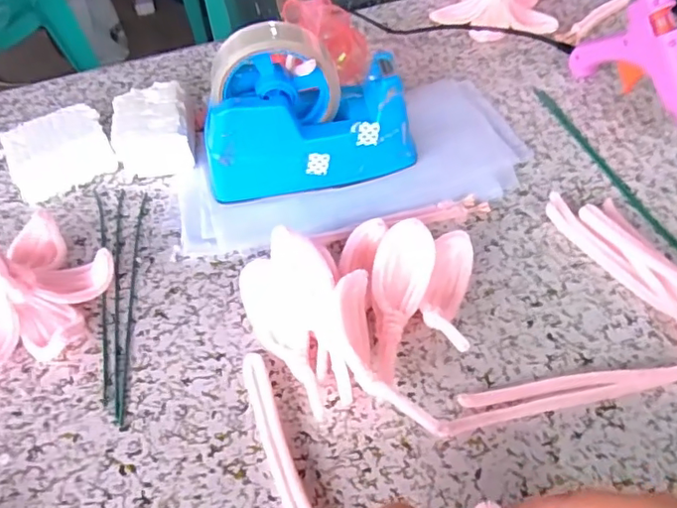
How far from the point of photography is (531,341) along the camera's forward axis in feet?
1.198

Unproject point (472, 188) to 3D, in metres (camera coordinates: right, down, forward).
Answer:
(0.101, -0.050, 0.444)

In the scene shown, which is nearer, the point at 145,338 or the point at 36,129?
the point at 145,338

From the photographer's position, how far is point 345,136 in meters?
0.430

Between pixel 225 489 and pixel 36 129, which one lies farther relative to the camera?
pixel 36 129

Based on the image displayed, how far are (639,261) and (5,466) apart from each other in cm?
40.5

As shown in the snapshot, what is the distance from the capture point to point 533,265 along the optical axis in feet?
1.316

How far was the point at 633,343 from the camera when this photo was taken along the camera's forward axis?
359 millimetres

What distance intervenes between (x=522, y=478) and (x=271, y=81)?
298mm

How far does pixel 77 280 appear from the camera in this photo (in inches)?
16.11

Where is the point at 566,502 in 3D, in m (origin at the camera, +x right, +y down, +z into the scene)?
(0.091, 0.100, 0.236)

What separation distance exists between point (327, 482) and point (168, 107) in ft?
1.048

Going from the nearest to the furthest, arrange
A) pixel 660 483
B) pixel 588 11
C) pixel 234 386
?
pixel 660 483 < pixel 234 386 < pixel 588 11

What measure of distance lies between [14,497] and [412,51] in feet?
1.564

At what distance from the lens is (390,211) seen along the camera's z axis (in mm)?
437

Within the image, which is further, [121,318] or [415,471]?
[121,318]

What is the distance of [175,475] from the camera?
1.075 feet

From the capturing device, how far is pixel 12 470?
13.23 inches

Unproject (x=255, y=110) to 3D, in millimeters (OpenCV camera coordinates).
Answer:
(-57, -98, 404)

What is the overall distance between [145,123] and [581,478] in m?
0.393

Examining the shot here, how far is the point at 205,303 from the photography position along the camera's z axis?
400 mm

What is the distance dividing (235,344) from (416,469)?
0.447 ft

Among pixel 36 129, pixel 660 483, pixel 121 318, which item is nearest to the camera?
pixel 660 483
